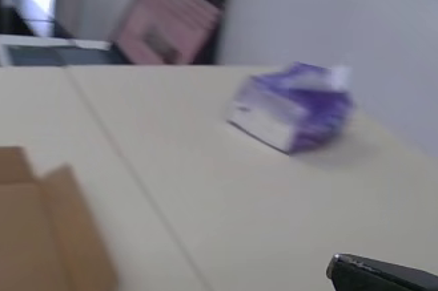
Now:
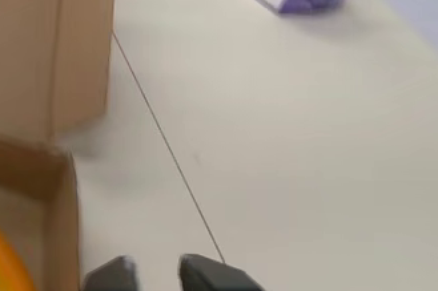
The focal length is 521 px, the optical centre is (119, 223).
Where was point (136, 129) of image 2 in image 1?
[183, 281]
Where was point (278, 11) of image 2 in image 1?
[287, 152]
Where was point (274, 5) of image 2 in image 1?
[282, 148]
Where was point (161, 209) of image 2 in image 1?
out of view
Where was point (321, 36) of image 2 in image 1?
[328, 166]
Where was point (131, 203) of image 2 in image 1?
out of view
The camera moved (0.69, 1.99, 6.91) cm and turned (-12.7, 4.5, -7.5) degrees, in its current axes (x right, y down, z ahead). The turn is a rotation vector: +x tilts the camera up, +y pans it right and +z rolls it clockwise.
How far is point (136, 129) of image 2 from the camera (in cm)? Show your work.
In image 1: (183, 281)
Lens distortion: small
Without the rotation = (183, 281) rotated by (12.7, -4.5, 7.5) degrees = (141, 170)
Parallax in y = 170 - 129 = 41 px
Pixels from centre = 170 - 223 = -53 px
Depth = (focal length × move down - pixels from centre × move ahead) / parallax = (521 × 1.99 - (-53) × 6.91) / 41 = (1036.79 - (-366.23)) / 41 = 1403.02 / 41 = 34.2 cm
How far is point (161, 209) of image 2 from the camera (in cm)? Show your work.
In image 1: out of view, so can't triangulate
Estimated depth ≈ 29.8 cm
